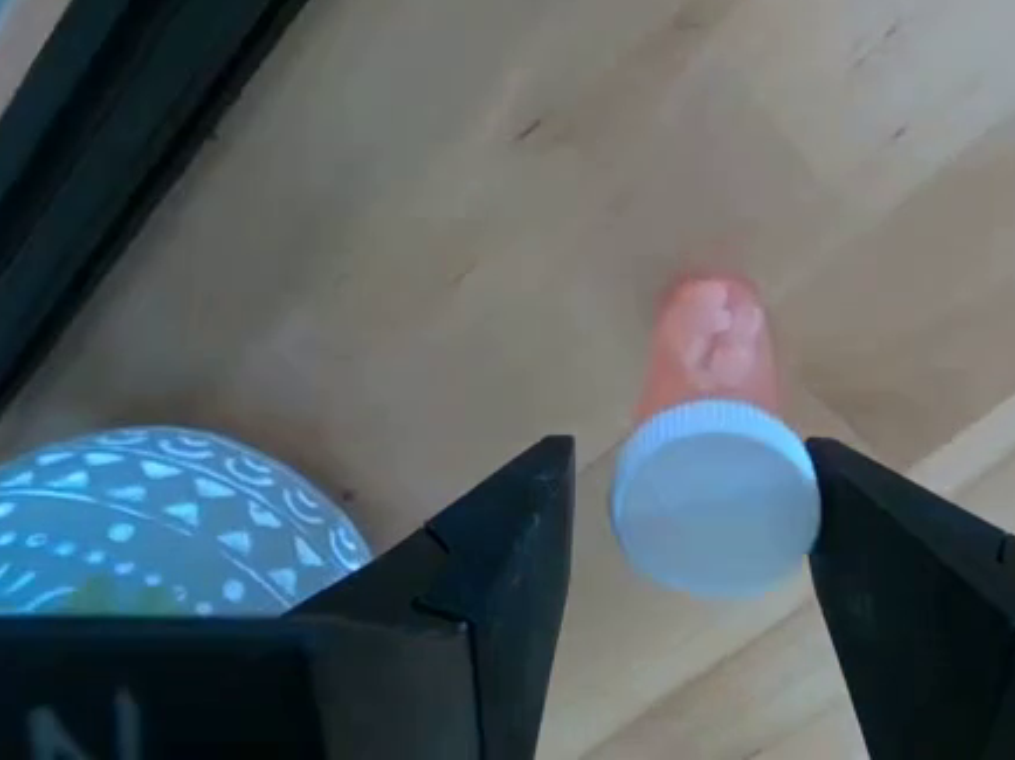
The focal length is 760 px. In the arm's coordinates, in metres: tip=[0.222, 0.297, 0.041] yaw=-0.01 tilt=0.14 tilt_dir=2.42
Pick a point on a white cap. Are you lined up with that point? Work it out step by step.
White cap: at (714, 499)
Spot straight below the gripper: (690, 479)
Error right in the image ~ 0.003 m
Error up in the image ~ 0.005 m (measured parallel to the ground, though from here the point appears below the landing spot)
Image right, in the arm's axes = (cos(yaw), sin(yaw)) = (cos(-0.01), sin(-0.01)) = (1.000, -0.010)
Image up, in the arm's axes = (-sin(yaw), cos(yaw)) = (0.010, 1.000)
Move = error right * image right + error up * image up = 0.003 * (1.000, -0.010) + 0.005 * (0.010, 1.000) = (0.003, 0.005) m
Target = tip + move = (0.222, 0.297) + (0.003, 0.005) = (0.225, 0.302) m
Distance to move = sqrt(0.003**2 + 0.005**2) = 0.006 m
Lined up (within 0.02 m)? 0.006 < 0.02, so yes
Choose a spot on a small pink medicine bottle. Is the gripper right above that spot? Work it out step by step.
Small pink medicine bottle: at (709, 356)
Spot straight below the gripper: (690, 479)
Error right in the image ~ 0.002 m
Error up in the image ~ 0.011 m
Image right, in the arm's axes = (cos(yaw), sin(yaw)) = (cos(-0.01), sin(-0.01)) = (1.000, -0.010)
Image up, in the arm's axes = (-sin(yaw), cos(yaw)) = (0.010, 1.000)
Move = error right * image right + error up * image up = 0.002 * (1.000, -0.010) + 0.011 * (0.010, 1.000) = (0.002, 0.011) m
Target = tip + move = (0.222, 0.297) + (0.002, 0.011) = (0.224, 0.308) m
Distance to move = sqrt(0.002**2 + 0.011**2) = 0.011 m
Lined up (within 0.02 m)? 0.011 < 0.02, so yes
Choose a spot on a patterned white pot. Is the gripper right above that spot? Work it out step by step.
Patterned white pot: at (174, 513)
Spot straight below the gripper: (690, 479)
Error right in the image ~ -0.086 m
Error up in the image ~ -0.013 m
Image right, in the arm's axes = (cos(yaw), sin(yaw)) = (cos(-0.01), sin(-0.01)) = (1.000, -0.010)
Image up, in the arm's axes = (-sin(yaw), cos(yaw)) = (0.010, 1.000)
Move = error right * image right + error up * image up = -0.086 * (1.000, -0.010) + (-0.013) * (0.010, 1.000) = (-0.086, -0.012) m
Target = tip + move = (0.222, 0.297) + (-0.086, -0.012) = (0.136, 0.285) m
Distance to move = sqrt((-0.086)**2 + (-0.012)**2) = 0.087 m
Lined up (within 0.02 m)? 0.087 >= 0.02, so no
